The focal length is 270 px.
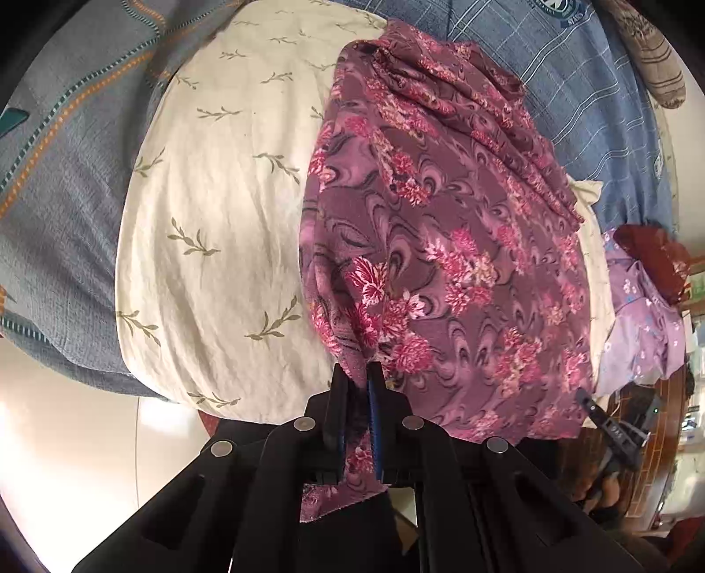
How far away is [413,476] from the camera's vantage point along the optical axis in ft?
0.211

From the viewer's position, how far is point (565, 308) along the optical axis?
0.787 ft

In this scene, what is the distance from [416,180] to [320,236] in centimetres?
8.2

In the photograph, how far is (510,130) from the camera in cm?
23.1

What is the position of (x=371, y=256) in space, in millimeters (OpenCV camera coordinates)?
(9, -18, 123)

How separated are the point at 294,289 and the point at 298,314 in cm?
1.2

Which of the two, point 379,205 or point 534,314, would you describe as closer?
point 379,205

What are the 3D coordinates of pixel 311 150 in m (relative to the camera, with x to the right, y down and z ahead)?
(-0.022, -0.077, 0.129)

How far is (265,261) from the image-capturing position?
0.118 meters

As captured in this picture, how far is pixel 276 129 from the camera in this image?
0.412ft

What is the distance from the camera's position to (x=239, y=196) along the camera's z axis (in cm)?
11.4

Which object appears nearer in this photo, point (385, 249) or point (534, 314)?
point (385, 249)

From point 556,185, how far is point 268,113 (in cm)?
36.1

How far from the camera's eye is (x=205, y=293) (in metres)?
0.107

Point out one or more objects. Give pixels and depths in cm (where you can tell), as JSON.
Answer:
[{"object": "cream sheet", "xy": [212, 212], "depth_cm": 10.9}, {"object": "blue plaid fabric", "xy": [586, 102]}, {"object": "floral cloth", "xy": [441, 247], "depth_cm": 15.4}]

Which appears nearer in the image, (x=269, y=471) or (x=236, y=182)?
(x=269, y=471)

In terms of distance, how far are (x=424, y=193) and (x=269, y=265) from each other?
0.103 metres

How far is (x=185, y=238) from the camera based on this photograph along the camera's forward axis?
103 mm
